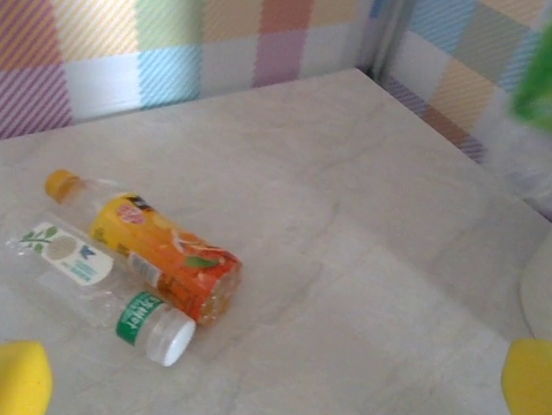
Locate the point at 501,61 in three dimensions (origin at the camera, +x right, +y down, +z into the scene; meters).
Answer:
(0.319, -0.206, 0.632)

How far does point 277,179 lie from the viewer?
53.8 centimetres

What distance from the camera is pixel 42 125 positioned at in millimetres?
532

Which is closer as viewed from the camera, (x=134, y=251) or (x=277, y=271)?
(x=134, y=251)

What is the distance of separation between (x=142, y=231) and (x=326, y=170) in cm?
26.6

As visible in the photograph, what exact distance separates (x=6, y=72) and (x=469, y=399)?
1.808 feet

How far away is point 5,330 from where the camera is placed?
0.36 meters

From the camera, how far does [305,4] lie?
0.64 metres

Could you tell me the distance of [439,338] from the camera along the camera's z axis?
423 millimetres

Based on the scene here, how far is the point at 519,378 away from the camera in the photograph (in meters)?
0.09

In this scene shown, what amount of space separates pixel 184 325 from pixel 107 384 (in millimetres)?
75

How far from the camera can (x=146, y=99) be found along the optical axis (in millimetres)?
593

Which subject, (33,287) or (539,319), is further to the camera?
(539,319)

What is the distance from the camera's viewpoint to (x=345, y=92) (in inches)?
27.77

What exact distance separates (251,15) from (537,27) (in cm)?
37.4

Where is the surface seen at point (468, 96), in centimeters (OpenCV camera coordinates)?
(29.6, -17.1, 69.1)

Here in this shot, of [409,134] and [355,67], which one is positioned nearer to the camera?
[409,134]
